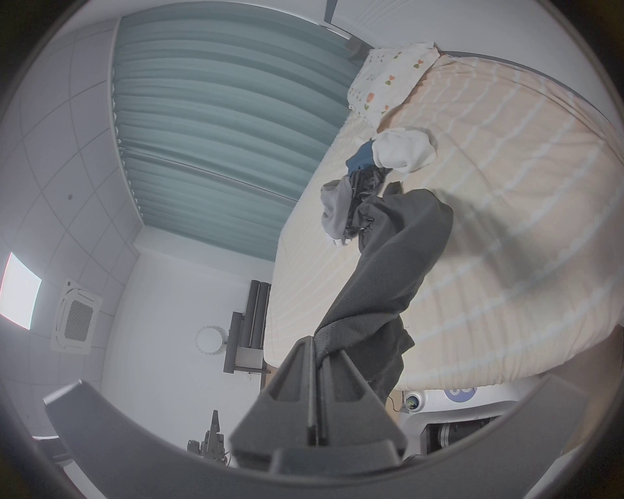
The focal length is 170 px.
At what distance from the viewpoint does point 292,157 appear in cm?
159.3

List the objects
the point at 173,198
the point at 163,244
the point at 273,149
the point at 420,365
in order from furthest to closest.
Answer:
1. the point at 163,244
2. the point at 173,198
3. the point at 273,149
4. the point at 420,365

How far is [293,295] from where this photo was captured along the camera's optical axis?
1.02 m

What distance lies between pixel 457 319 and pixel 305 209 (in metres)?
1.23

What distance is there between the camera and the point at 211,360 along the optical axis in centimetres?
240.8

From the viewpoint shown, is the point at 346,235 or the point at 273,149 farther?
the point at 273,149

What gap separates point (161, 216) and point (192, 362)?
259.2 centimetres

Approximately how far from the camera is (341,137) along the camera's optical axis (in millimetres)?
1006

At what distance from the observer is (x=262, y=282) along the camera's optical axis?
3111 mm

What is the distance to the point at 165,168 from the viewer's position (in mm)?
1561

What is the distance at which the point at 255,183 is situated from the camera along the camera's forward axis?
1.86 metres

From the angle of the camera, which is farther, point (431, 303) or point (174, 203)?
point (174, 203)

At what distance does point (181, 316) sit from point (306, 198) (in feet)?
10.02

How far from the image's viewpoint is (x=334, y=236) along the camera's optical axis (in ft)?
1.93

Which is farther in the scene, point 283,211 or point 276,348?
point 283,211

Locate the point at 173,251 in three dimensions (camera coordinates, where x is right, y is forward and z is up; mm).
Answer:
(-2507, 2540, -23)

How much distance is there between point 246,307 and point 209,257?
3.768 ft

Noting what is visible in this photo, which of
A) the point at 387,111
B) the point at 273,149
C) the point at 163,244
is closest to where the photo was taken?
the point at 387,111

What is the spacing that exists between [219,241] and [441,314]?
3.24 metres

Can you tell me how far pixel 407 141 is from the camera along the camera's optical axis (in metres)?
0.34

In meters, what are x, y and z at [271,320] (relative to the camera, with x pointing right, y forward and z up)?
(-0.335, 1.344, -0.597)

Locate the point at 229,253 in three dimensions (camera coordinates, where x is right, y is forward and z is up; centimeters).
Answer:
(-155.8, 303.2, -7.5)

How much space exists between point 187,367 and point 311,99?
4.11 meters
